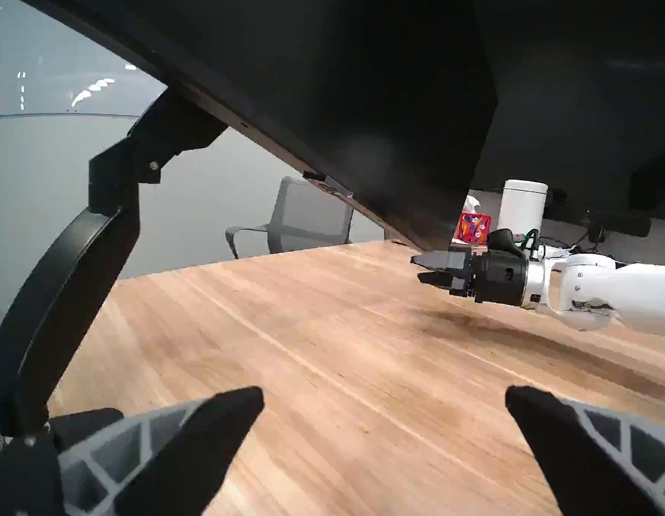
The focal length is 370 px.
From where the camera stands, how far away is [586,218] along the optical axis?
1.291 m

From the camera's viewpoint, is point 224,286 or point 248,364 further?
point 224,286

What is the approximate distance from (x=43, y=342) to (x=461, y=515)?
33.1cm

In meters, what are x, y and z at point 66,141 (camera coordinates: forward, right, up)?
(2.022, -1.507, 0.670)

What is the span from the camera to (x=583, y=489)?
0.063 m

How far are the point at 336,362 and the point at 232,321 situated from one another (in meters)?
0.195

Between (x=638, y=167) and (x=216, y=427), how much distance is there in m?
1.586

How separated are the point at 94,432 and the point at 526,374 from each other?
48.4cm

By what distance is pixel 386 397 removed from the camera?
1.290 ft

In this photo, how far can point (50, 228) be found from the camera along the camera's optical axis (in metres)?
2.057

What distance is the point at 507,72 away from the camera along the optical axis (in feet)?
4.876

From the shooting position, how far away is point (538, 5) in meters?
1.345

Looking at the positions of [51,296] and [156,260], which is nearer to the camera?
[51,296]

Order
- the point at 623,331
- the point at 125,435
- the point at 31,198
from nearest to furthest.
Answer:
the point at 125,435 → the point at 623,331 → the point at 31,198

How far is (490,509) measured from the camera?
244 millimetres

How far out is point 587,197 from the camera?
1.289 m

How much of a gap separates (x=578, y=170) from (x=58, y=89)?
2.617 m

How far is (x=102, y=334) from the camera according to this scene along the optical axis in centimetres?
51.9

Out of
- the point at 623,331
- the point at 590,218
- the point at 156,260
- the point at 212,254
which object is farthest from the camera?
the point at 212,254

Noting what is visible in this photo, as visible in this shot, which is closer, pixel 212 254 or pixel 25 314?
pixel 25 314

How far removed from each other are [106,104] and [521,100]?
87.19 inches

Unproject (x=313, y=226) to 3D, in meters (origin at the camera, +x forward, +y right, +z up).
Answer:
(1.829, -0.097, 0.158)

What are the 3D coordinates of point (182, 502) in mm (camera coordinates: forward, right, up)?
(71, -33, -50)
